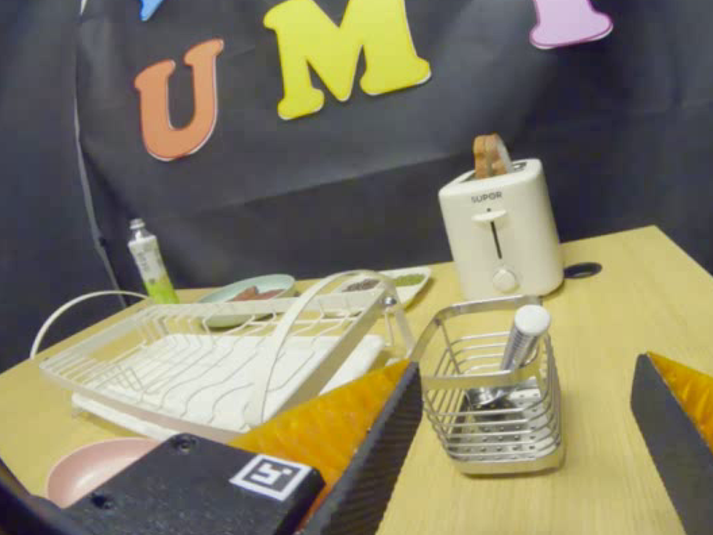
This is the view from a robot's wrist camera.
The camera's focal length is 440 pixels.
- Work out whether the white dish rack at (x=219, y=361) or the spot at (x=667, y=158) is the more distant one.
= spot at (x=667, y=158)
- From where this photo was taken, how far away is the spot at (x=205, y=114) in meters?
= 0.95
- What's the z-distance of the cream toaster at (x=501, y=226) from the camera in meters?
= 0.44
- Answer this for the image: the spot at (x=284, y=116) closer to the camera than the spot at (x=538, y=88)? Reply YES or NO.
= NO
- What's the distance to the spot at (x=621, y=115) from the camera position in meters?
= 0.62
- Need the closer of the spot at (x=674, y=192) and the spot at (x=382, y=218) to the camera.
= spot at (x=674, y=192)
